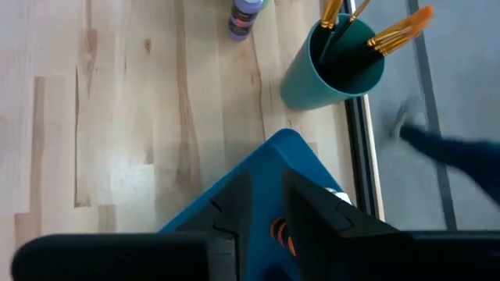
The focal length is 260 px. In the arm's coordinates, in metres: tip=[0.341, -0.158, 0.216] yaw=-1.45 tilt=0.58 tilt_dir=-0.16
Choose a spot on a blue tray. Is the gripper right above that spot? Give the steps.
Blue tray: pixel (285, 152)
Going straight down, the gripper lands at: (225, 187)
Offset right in the image ~ 0.076 m
Offset up in the image ~ 0.045 m
Image right, in the arm's axes = (cos(yaw), sin(yaw)) = (cos(-1.45), sin(-1.45)) = (0.121, -0.993)
Image up, in the arm's axes = (-sin(yaw), cos(yaw)) = (0.993, 0.121)
Move = offset right * image right + offset up * image up = 0.076 * (0.121, -0.993) + 0.045 * (0.993, 0.121) = (0.054, -0.070) m
New position = tip + move = (0.341, -0.158) + (0.054, -0.070) = (0.395, -0.228) m
Distance to move = sqrt(0.054**2 + (-0.070)**2) = 0.088 m
Lined up (within 0.02 m)? 0.088 >= 0.02, so no
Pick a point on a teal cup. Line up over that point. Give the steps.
Teal cup: pixel (309, 93)
Going straight down, the gripper lands at: (225, 187)
Offset right in the image ~ 0.081 m
Offset up in the image ~ 0.100 m
Image right, in the arm's axes = (cos(yaw), sin(yaw)) = (cos(-1.45), sin(-1.45)) = (0.121, -0.993)
Image up, in the arm's axes = (-sin(yaw), cos(yaw)) = (0.993, 0.121)
Move = offset right * image right + offset up * image up = 0.081 * (0.121, -0.993) + 0.100 * (0.993, 0.121) = (0.109, -0.068) m
New position = tip + move = (0.341, -0.158) + (0.109, -0.068) = (0.450, -0.226) m
Distance to move = sqrt(0.109**2 + (-0.068)**2) = 0.128 m
Already lined up (within 0.02 m)? 0.128 >= 0.02, so no
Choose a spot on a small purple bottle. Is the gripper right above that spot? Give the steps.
Small purple bottle: pixel (245, 16)
Going straight down, the gripper lands at: (225, 187)
Offset right in the image ~ 0.013 m
Offset up in the image ~ 0.200 m
Image right, in the arm's axes = (cos(yaw), sin(yaw)) = (cos(-1.45), sin(-1.45)) = (0.121, -0.993)
Image up, in the arm's axes = (-sin(yaw), cos(yaw)) = (0.993, 0.121)
Move = offset right * image right + offset up * image up = 0.013 * (0.121, -0.993) + 0.200 * (0.993, 0.121) = (0.200, 0.011) m
New position = tip + move = (0.341, -0.158) + (0.200, 0.011) = (0.541, -0.147) m
Distance to move = sqrt(0.200**2 + 0.011**2) = 0.200 m
Lined up (within 0.02 m)? 0.200 >= 0.02, so no
